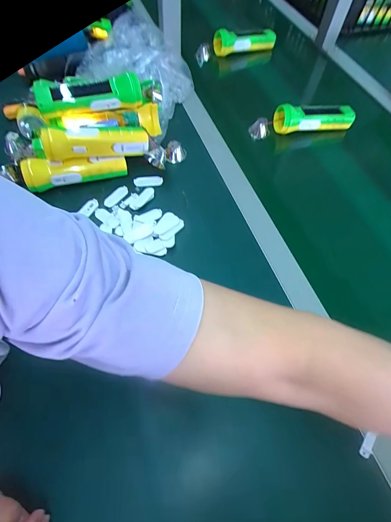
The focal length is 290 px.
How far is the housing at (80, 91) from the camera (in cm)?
46.2
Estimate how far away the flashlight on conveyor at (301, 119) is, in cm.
60.7
